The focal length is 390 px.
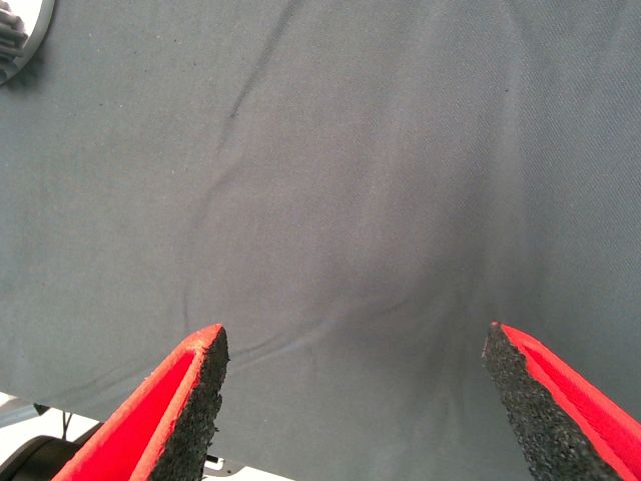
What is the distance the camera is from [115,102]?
0.199 meters

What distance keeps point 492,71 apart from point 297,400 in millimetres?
207

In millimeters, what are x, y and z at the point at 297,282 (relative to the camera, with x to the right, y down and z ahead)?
(-14, 19, 215)

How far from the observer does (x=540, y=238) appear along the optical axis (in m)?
0.197

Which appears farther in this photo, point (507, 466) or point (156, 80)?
point (507, 466)

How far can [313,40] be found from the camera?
184mm

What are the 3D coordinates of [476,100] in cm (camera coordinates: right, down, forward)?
(7.3, -7.1, 18.4)

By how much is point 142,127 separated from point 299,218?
9.5cm

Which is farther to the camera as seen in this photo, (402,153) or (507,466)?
(507,466)

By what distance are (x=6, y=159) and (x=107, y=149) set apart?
0.061 m

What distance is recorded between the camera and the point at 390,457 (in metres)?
0.237

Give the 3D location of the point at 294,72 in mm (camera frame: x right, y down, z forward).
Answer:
(-14, -86, 188)

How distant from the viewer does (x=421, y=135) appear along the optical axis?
19.0cm

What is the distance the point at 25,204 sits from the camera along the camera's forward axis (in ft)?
0.713

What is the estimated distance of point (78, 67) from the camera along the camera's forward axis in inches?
7.71

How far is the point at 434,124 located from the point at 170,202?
0.143 meters

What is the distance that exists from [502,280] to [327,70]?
14.0 cm

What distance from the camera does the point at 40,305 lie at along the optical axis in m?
0.233

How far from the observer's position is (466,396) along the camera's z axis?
0.223m

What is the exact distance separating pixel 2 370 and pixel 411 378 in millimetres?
260
